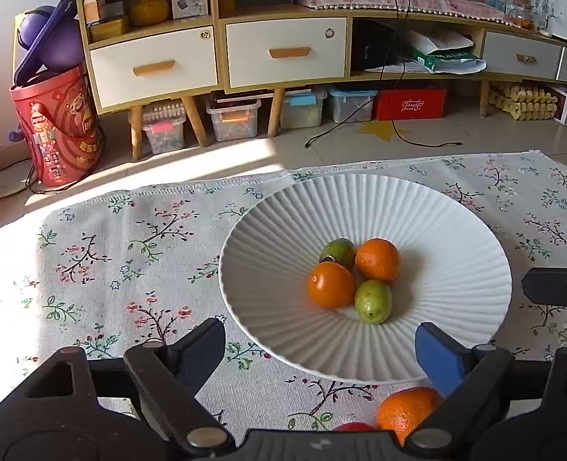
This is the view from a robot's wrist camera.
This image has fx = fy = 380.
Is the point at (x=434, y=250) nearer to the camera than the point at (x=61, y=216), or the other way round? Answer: point at (x=434, y=250)
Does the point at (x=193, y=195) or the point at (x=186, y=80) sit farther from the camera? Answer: point at (x=186, y=80)
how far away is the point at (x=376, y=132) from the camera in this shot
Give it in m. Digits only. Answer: 1.236
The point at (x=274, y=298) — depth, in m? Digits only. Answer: 0.261
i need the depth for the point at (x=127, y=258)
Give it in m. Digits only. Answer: 0.323
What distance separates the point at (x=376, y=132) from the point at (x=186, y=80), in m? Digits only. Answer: 0.643
